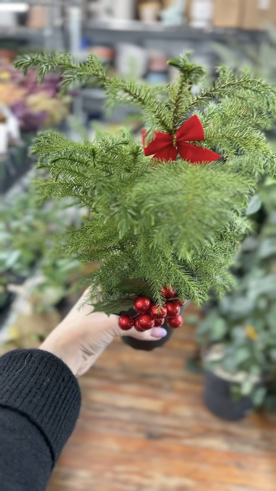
Looking at this photo, what's the depth of the dark plastic nursery pot at (224, 399)?
(A) 1251 millimetres (B) 2193 millimetres
A

Which is farther from the spot the photo was taken from, the black plastic pot at (148, 343) or the red fabric bow?
(A) the black plastic pot (B) the red fabric bow
A

Longest visible extent of the red fabric bow?
(A) 87 millimetres (B) 130 millimetres
A

